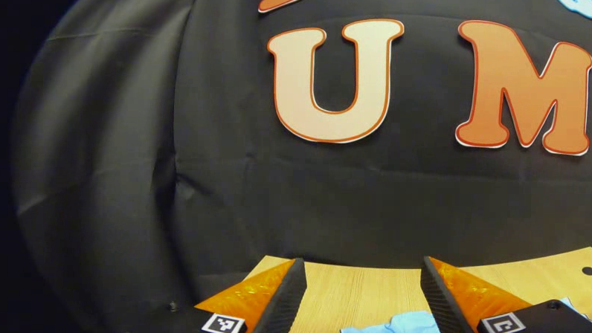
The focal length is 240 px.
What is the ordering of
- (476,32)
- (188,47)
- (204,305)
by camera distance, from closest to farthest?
(204,305)
(476,32)
(188,47)

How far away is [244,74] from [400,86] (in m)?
0.403

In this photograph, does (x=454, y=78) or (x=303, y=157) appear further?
(x=303, y=157)

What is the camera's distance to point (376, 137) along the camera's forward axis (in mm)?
477

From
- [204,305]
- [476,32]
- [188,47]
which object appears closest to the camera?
[204,305]

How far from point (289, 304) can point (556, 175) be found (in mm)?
598

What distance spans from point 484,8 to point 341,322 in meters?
0.843

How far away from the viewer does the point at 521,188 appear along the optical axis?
1.124ft

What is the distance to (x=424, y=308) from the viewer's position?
376 mm

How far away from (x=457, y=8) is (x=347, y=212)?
612 mm

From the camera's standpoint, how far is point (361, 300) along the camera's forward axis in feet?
1.486

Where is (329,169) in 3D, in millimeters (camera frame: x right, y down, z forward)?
(76, 7, 548)

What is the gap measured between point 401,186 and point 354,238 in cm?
20.2

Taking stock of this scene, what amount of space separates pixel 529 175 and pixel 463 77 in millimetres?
285

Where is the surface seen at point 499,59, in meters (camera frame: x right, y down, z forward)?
(0.380, -0.255, 0.297)

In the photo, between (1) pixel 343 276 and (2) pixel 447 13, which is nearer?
(2) pixel 447 13

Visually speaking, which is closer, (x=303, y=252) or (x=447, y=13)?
(x=447, y=13)

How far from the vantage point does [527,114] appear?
0.963 ft

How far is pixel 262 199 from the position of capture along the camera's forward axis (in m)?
0.647

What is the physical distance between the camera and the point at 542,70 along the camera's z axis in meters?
0.251

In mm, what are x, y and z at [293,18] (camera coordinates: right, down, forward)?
(-38, -426, 507)

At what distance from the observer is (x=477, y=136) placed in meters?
0.371

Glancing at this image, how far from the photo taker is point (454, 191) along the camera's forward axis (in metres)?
0.430
